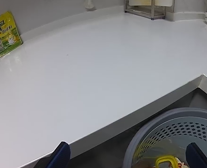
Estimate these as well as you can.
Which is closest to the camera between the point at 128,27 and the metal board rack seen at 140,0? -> the point at 128,27
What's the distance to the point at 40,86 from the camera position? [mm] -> approximately 276 mm
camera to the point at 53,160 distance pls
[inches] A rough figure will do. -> approximately 3 in
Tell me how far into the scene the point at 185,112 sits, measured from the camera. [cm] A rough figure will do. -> approximately 25 cm
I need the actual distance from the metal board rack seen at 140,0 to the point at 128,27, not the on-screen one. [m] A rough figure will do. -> approximately 0.22 m
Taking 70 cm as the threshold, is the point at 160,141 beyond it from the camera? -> no
